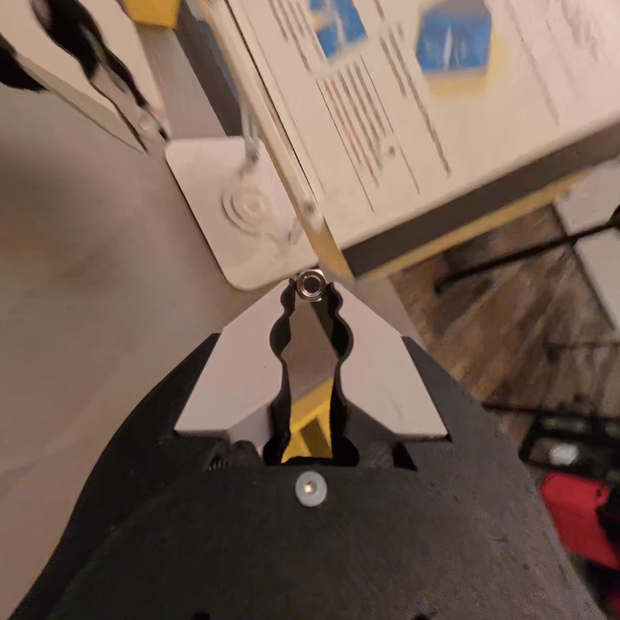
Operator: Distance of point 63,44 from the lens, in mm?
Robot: 182 mm
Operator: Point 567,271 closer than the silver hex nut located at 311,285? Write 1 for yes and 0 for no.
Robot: 0
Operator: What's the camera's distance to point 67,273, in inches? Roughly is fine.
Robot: 11 in
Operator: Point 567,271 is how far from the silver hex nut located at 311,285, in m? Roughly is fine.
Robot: 4.22 m
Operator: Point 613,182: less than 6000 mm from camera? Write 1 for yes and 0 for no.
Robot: 1
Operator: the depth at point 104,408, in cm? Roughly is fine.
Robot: 26 cm
